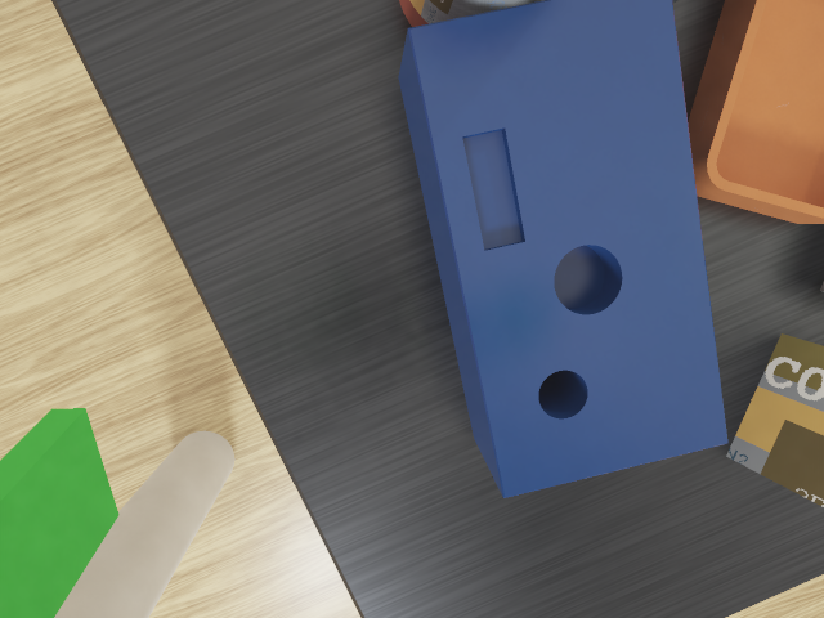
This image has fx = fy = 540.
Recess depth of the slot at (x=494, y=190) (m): 0.004 m
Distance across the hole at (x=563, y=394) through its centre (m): 0.015 m
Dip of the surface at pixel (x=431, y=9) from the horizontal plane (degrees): 90°
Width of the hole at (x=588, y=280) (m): 0.020 m
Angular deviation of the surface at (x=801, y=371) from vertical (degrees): 26°
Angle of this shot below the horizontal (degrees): 80°
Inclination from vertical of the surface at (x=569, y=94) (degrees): 90°
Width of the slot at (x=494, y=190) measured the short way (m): 0.012 m
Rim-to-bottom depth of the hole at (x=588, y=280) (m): 0.012 m
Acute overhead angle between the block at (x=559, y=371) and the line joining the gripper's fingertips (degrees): 78°
